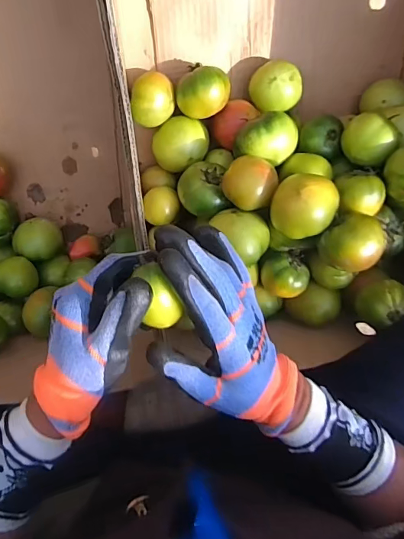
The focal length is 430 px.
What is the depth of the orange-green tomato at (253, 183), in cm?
45.4
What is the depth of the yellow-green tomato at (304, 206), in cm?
43.8
